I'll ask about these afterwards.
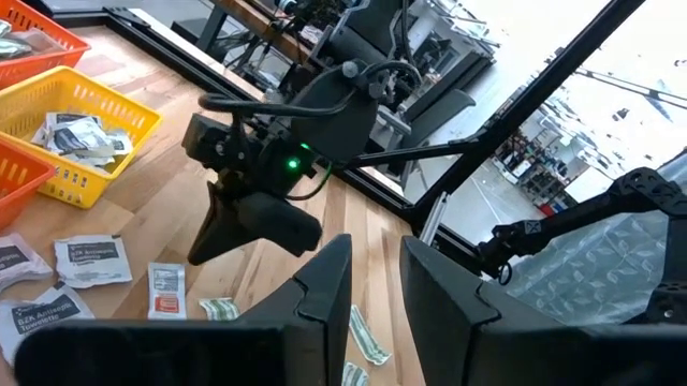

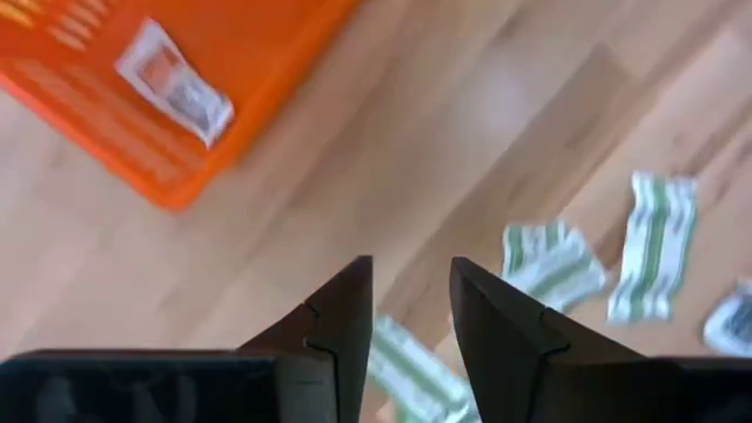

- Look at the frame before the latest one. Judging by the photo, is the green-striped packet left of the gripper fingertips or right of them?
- Left.
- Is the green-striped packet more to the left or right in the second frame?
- Right.
